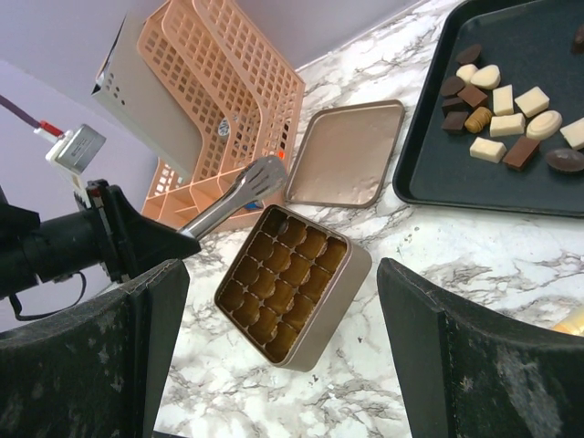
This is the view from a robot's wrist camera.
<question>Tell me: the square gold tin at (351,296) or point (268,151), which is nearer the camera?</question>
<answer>square gold tin at (351,296)</answer>
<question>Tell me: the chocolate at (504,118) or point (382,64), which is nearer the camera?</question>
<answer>chocolate at (504,118)</answer>
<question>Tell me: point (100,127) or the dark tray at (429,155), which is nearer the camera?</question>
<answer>dark tray at (429,155)</answer>
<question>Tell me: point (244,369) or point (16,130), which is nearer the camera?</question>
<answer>point (244,369)</answer>
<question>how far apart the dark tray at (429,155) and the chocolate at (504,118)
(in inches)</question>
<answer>3.8</answer>
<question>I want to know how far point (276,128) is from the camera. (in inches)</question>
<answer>25.7</answer>
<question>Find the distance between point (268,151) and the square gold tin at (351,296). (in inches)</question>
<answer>11.7</answer>
